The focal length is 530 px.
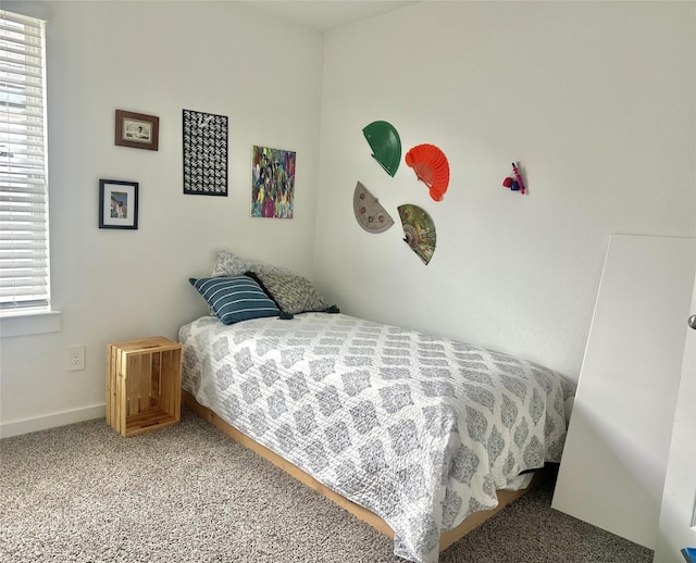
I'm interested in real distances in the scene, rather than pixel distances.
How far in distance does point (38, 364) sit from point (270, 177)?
1.72m

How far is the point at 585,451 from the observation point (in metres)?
2.25

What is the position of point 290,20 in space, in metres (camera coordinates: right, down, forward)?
(-0.37, -1.68, 3.38)

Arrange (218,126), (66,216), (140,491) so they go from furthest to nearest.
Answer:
(218,126) > (66,216) > (140,491)

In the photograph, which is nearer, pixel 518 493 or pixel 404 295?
pixel 518 493

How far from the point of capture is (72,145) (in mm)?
2654

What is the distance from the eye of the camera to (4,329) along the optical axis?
2525mm

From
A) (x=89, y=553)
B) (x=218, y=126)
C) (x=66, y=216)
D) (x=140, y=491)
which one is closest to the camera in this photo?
(x=89, y=553)

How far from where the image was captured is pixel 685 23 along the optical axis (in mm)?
2082

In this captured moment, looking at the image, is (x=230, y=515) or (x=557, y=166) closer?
(x=230, y=515)

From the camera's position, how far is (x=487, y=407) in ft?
6.59

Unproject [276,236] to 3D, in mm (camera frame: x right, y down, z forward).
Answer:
(-481, -305, 3559)

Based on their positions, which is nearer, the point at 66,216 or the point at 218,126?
the point at 66,216

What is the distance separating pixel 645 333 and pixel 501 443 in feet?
2.52

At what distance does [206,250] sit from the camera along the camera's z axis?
3225 millimetres

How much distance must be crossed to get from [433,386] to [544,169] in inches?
48.2

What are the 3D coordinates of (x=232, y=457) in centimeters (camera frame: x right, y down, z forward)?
(-56, 85, 255)

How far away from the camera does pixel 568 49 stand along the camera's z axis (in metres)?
2.41

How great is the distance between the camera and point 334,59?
357cm

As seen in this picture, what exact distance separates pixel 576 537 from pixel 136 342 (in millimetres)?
2288

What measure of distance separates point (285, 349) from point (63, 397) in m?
1.27

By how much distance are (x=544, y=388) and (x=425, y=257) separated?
3.41ft

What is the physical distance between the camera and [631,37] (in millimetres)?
2221
